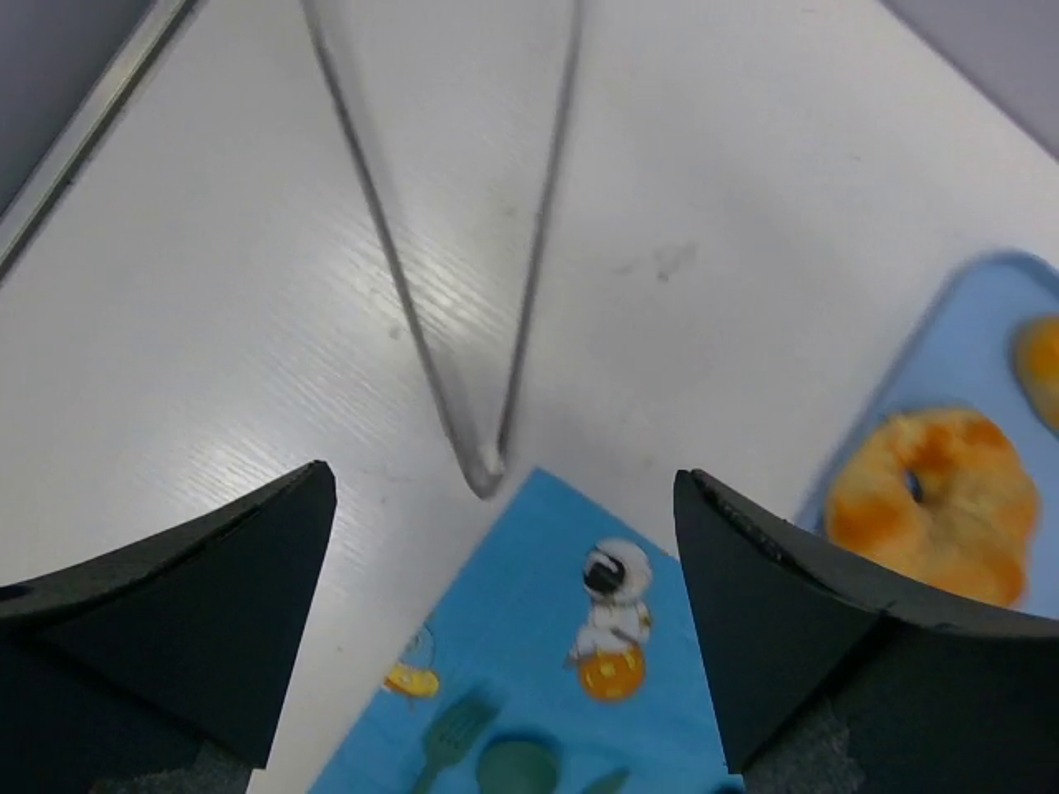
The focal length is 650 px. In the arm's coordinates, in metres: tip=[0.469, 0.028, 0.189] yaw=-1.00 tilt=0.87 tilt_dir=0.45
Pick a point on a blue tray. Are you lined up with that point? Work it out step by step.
Blue tray: pixel (953, 363)
Going straight down, the gripper lands at: (470, 429)
Offset right in the image ≈ 0.260 m
Offset up in the image ≈ 0.036 m
Image right, in the arm's axes = (cos(yaw), sin(yaw)) = (cos(-1.00), sin(-1.00)) = (0.540, -0.841)
Image up, in the arm's axes = (-sin(yaw), cos(yaw)) = (0.841, 0.540)
Move = offset right × image right + offset up × image up = 0.260 × (0.540, -0.841) + 0.036 × (0.841, 0.540) = (0.171, -0.199) m
Target = tip + move = (0.469, 0.028) + (0.171, -0.199) = (0.640, -0.171) m
Length of the move = √(0.171² + (-0.199)²) = 0.262 m
Lined up (within 0.02 m)? 0.262 ≥ 0.02, so no
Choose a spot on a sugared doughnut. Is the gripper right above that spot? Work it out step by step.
Sugared doughnut: pixel (935, 500)
Going straight down, the gripper lands at: (470, 429)
Offset right in the image ≈ 0.234 m
Offset up in the image ≈ -0.034 m
Image right, in the arm's axes = (cos(yaw), sin(yaw)) = (cos(-1.00), sin(-1.00)) = (0.540, -0.841)
Image up, in the arm's axes = (-sin(yaw), cos(yaw)) = (0.841, 0.540)
Move = offset right × image right + offset up × image up = 0.234 × (0.540, -0.841) + (-0.034) × (0.841, 0.540) = (0.098, -0.215) m
Target = tip + move = (0.469, 0.028) + (0.098, -0.215) = (0.567, -0.187) m
Length of the move = √(0.098² + (-0.215)²) = 0.236 m
Lined up (within 0.02 m)? 0.236 ≥ 0.02, so no
